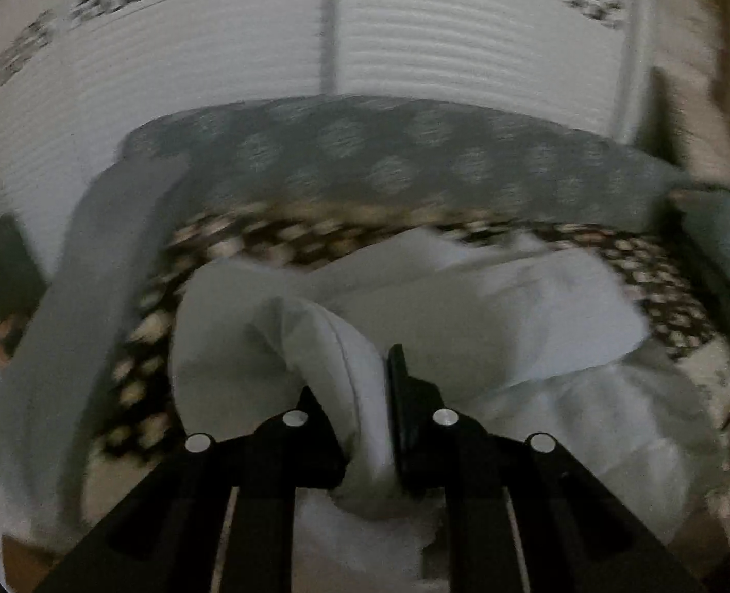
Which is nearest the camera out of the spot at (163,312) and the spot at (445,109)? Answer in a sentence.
Pretty sure it's the spot at (163,312).
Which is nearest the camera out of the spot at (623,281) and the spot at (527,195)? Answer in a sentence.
Pretty sure it's the spot at (623,281).
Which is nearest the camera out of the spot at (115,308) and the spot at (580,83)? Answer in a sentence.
Pretty sure it's the spot at (115,308).
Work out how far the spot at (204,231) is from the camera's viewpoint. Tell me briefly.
20.8 inches from the camera.
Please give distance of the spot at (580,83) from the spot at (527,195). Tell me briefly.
Straight line: 20.5 inches.
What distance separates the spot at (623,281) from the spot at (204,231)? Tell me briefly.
Somewhere around 32.9 inches.
